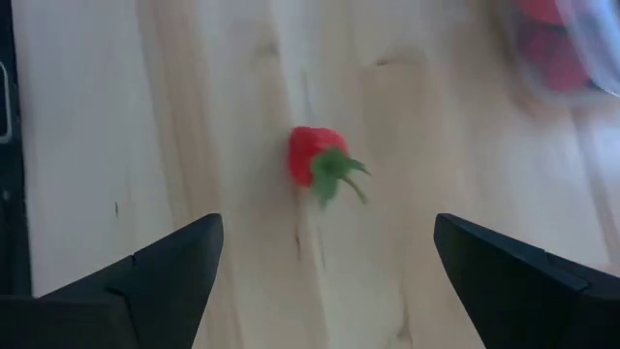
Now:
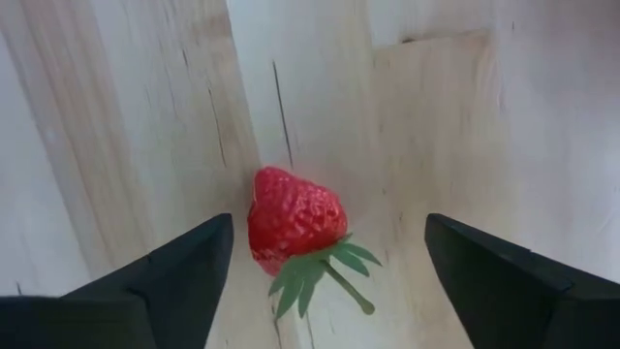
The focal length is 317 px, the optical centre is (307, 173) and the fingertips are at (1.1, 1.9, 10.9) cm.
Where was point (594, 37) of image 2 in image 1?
[483, 66]
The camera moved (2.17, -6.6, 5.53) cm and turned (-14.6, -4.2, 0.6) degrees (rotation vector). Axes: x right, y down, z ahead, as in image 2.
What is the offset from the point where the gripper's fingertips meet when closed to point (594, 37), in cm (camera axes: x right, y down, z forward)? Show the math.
Same point in image 1: (483, 66)
Lens distortion: small
Corrected for the turn = (483, 66) rotated by (14.6, 4.2, -0.6) degrees = (541, -46)
Parallax in y = -46 − 37 = -83 px
Pixels from centre = -46 − 173 = -219 px
Depth = (focal length × move down − pixels from centre × move ahead) / parallax = (317 × (-6.6) − (-219) × 5.53) / (-83) = (-2092.2 − (-1211.07)) / (-83) = -881.13 / (-83) = 10.6 cm
Right of the camera = (x − centre x) × depth / focal length = (594 − 307) × 10.6 / 317 = 9.6 cm
Down from the camera = (y − centre y) × depth / focal length = (37 − 173) × 10.6 / 317 = -4.5 cm
From the fingertips = (right, down, depth) − fingertips = (9.6, -4.5, 10.6) − (1.1, 1.9, 10.9) = (8.5, -6.4, -0.3) cm
Between the fingers? no
